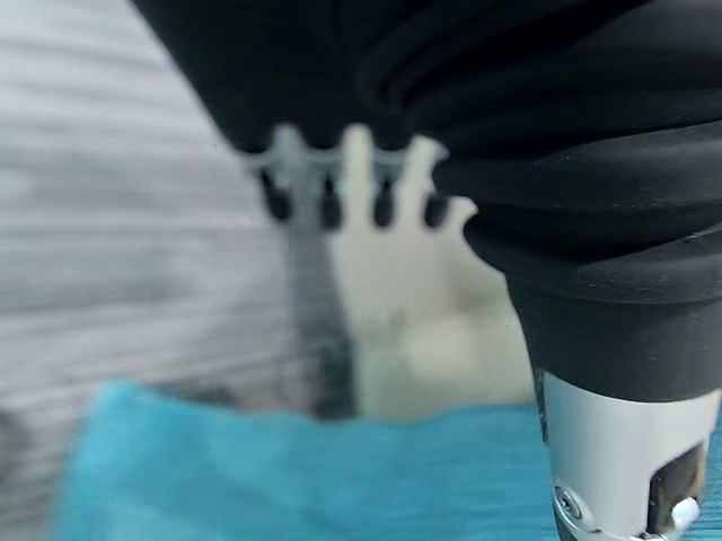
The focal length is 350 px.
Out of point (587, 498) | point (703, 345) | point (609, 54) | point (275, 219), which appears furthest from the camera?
point (275, 219)

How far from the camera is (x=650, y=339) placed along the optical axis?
70 millimetres

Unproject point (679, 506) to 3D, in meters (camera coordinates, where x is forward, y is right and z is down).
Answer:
(0.086, 0.076, 0.053)

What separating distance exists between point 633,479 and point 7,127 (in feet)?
1.01

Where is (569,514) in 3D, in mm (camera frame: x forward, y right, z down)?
(108, 61, 68)

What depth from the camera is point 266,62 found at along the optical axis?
7.9 centimetres

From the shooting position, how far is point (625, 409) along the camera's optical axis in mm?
79

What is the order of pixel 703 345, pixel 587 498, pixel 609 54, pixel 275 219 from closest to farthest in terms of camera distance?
pixel 609 54 → pixel 703 345 → pixel 587 498 → pixel 275 219

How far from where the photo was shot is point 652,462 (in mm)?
82

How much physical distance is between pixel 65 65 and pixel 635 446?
307mm

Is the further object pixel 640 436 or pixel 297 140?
pixel 297 140

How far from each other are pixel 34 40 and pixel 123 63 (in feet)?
0.14

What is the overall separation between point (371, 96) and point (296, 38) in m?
0.02

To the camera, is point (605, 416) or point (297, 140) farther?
point (297, 140)

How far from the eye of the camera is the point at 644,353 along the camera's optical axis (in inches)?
2.83

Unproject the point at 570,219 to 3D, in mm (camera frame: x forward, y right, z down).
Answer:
(62, 35, -12)

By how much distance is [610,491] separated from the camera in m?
0.09

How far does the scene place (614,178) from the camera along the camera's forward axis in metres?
0.05

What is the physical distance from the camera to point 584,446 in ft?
0.29

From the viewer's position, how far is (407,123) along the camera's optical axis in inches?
3.19

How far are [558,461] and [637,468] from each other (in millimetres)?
19

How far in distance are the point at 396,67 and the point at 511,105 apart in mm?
22

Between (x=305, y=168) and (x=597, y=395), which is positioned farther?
(x=305, y=168)
